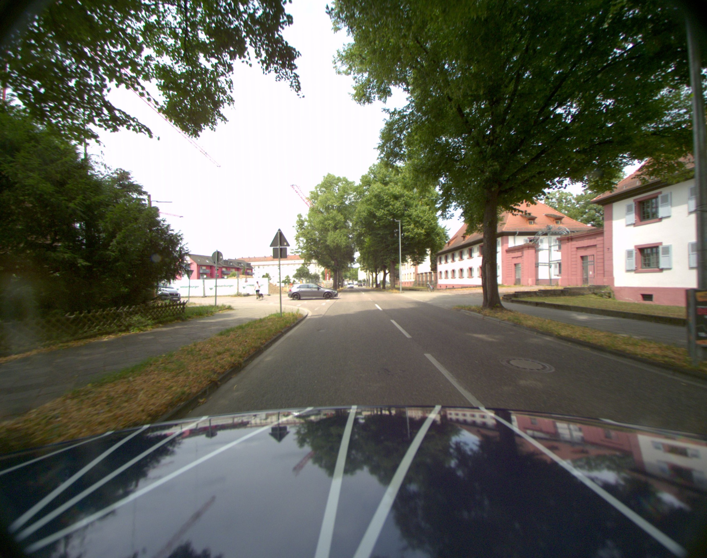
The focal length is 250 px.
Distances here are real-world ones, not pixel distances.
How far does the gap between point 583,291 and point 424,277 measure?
52.9 metres

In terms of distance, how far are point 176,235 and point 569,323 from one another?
43.4ft

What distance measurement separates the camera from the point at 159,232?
8639 mm

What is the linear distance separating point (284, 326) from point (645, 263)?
874 inches

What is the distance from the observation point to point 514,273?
28.4 meters

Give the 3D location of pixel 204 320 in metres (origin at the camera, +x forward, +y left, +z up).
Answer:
(10.20, 6.19, -1.59)

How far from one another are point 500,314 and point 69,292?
13.3 m

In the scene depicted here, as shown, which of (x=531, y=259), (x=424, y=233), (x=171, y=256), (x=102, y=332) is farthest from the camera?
(x=424, y=233)

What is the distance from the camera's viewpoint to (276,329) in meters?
7.97

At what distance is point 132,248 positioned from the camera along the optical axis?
7312 mm

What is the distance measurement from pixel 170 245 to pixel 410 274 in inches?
2845

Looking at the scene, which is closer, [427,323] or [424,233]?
[427,323]

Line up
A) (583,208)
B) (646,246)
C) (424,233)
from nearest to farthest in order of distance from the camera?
(646,246)
(424,233)
(583,208)

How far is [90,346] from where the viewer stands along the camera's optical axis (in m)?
5.98

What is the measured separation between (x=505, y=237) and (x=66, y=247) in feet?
113

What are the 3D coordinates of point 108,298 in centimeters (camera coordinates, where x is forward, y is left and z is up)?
(767, 761, -53)

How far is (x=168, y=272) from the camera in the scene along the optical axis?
9.52 metres

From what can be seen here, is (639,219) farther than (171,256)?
Yes

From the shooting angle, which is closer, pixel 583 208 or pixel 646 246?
pixel 646 246

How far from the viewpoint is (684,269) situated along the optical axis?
44.4 feet

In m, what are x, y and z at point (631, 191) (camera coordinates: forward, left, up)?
(15.86, -17.69, 5.78)

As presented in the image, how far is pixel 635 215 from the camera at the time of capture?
15.8 metres

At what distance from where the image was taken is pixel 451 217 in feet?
51.8
